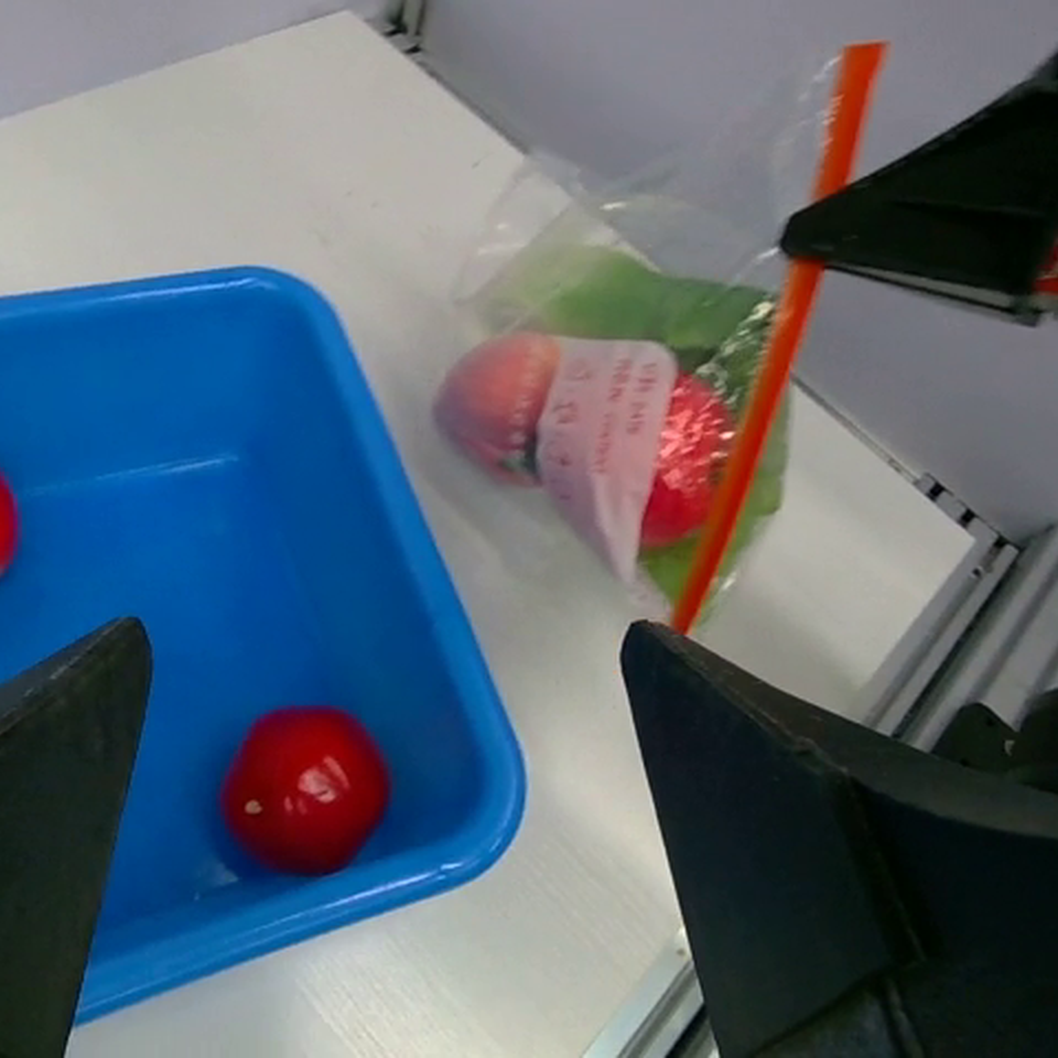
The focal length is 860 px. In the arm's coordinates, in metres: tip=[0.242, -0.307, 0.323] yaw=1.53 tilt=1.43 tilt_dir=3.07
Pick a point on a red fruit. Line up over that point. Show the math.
Red fruit: at (307, 785)
Going straight down, the gripper lands at: (272, 893)
Gap right in the image ~ 0.009 m
Gap up in the image ~ 0.041 m
Image right, in the arm's axes = (cos(yaw), sin(yaw)) = (cos(1.53), sin(1.53)) = (0.041, 0.999)
Image up, in the arm's axes = (-sin(yaw), cos(yaw)) = (-0.999, 0.041)
Move = gap right * image right + gap up * image up = 0.009 * (0.041, 0.999) + 0.041 * (-0.999, 0.041) = (-0.041, 0.011) m
Goal = tip + move = (0.242, -0.307) + (-0.041, 0.011) = (0.201, -0.296) m
Distance to move = sqrt((-0.041)**2 + 0.011**2) = 0.042 m
Lined up before the move (within 0.02 m)? 0.042 >= 0.02, so no
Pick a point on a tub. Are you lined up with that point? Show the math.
Tub: at (139, 375)
Going straight down, the gripper lands at: (272, 893)
Gap right in the image ~ -0.094 m
Gap up in the image ~ 0.246 m
Image right, in the arm's axes = (cos(yaw), sin(yaw)) = (cos(1.53), sin(1.53)) = (0.041, 0.999)
Image up, in the arm's axes = (-sin(yaw), cos(yaw)) = (-0.999, 0.041)
Move = gap right * image right + gap up * image up = -0.094 * (0.041, 0.999) + 0.246 * (-0.999, 0.041) = (-0.250, -0.084) m
Goal = tip + move = (0.242, -0.307) + (-0.250, -0.084) = (-0.008, -0.391) m
Distance to move = sqrt((-0.250)**2 + (-0.084)**2) = 0.264 m
Lined up (within 0.02 m)? 0.264 >= 0.02, so no
